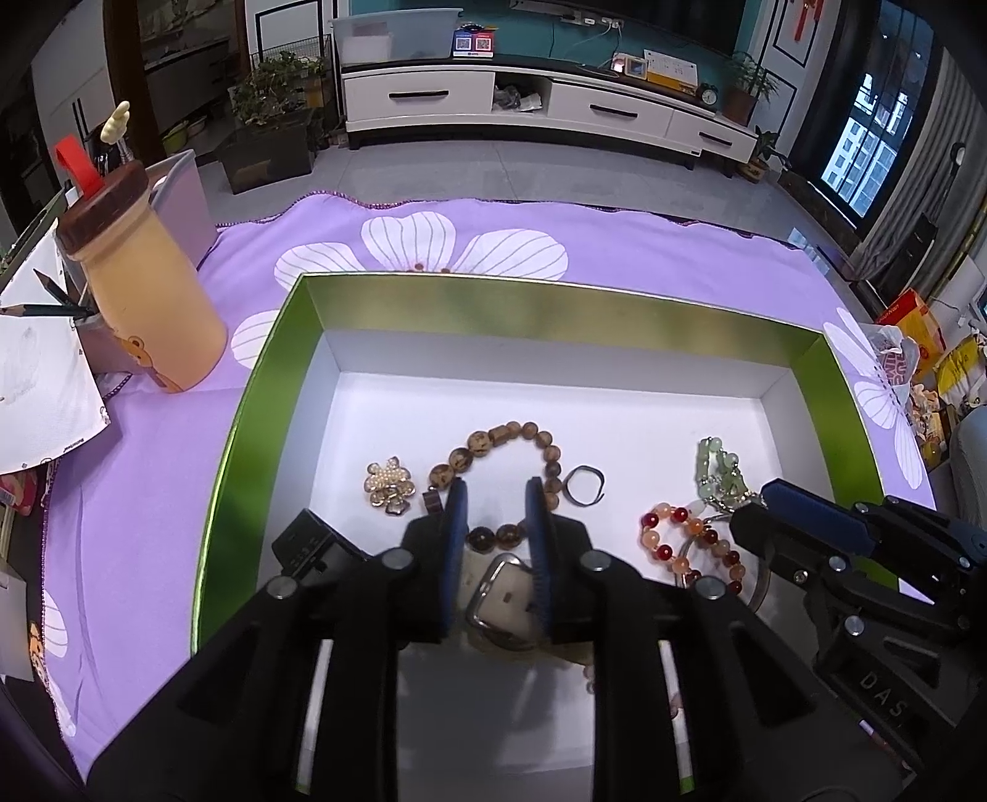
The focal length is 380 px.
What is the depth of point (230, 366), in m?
0.198
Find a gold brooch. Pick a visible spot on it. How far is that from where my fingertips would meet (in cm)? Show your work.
Where the fingertips would meet: at (492, 489), depth ≈ 13.1 cm
Gold brooch: at (388, 483), depth ≈ 16.0 cm
Forward = object depth - fingertip depth = 16.0 - 13.1 = 2.9 cm
Right of the fingertips ≈ -4.6 cm
Down from the fingertips ≈ 0.6 cm
Straight-line distance = √(forward² + right² + down²) = √(2.9² + (-4.6)² + 0.6²) = 5.5 cm
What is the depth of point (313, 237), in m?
0.266
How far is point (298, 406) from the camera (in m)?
0.148
